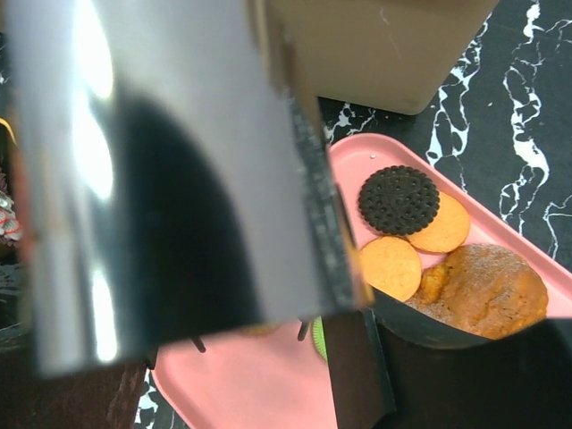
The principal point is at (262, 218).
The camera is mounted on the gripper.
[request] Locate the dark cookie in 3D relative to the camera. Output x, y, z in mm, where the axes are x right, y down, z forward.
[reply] (88, -11, 248)
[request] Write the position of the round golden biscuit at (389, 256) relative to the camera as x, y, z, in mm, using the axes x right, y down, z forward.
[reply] (79, 24, 242)
